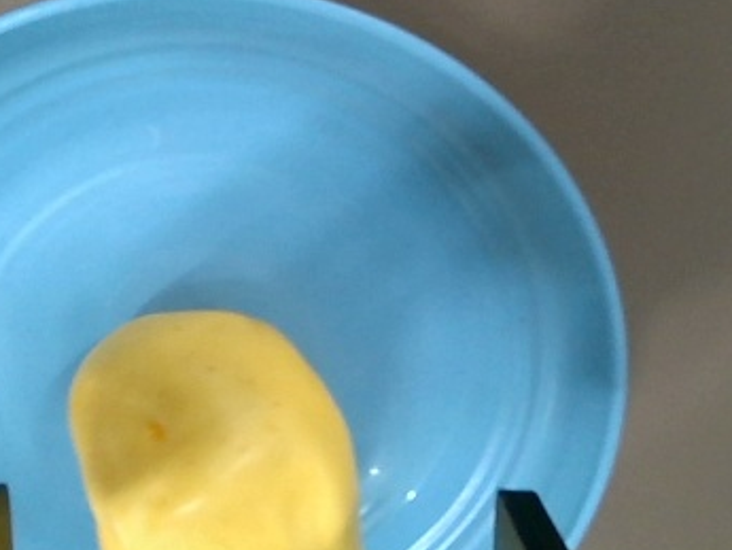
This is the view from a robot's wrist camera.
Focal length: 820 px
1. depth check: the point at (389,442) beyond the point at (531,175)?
yes
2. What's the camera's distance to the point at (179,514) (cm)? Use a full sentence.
The estimated depth of the point at (179,514) from the camera is 17.5 centimetres.
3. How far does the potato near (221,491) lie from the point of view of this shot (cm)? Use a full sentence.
The depth at the potato near (221,491) is 17.5 centimetres.
